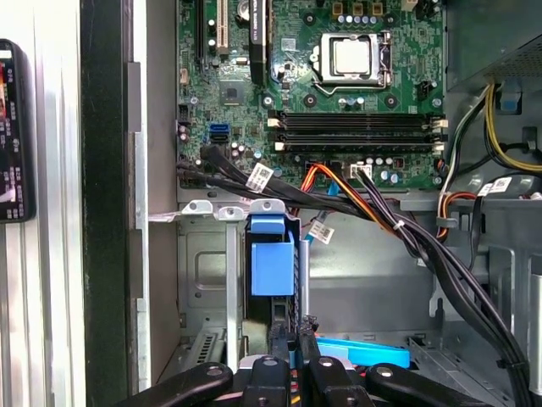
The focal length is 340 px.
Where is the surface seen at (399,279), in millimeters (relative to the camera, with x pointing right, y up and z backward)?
(126, -71, -328)

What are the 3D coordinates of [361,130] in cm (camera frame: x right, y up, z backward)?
(8.0, 6.9, -29.8)

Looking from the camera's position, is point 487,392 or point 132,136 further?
point 487,392

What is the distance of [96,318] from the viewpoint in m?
0.15

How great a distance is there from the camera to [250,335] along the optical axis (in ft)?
0.56

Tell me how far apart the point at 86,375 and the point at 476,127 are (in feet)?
1.18

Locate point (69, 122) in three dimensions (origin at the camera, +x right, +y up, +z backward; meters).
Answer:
(-0.192, 0.080, -0.315)

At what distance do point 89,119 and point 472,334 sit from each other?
0.32 metres

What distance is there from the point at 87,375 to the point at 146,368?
24mm

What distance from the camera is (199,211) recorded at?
0.534ft

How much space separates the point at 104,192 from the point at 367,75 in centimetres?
25.0

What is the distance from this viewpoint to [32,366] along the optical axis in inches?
12.54

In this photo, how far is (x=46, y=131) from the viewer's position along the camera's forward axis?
1.030 feet

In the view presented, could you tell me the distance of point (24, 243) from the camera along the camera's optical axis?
31.6cm

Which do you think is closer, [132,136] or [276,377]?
[276,377]

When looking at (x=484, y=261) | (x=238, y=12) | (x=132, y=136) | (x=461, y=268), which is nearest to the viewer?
(x=132, y=136)

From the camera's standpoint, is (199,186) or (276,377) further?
(199,186)

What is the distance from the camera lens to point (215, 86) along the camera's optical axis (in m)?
0.30

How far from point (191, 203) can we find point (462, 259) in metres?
0.22

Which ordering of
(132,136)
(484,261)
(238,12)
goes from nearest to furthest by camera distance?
(132,136) < (238,12) < (484,261)

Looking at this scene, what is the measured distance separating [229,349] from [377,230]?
207mm

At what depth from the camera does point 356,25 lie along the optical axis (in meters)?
0.30

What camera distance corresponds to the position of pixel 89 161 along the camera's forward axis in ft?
0.47
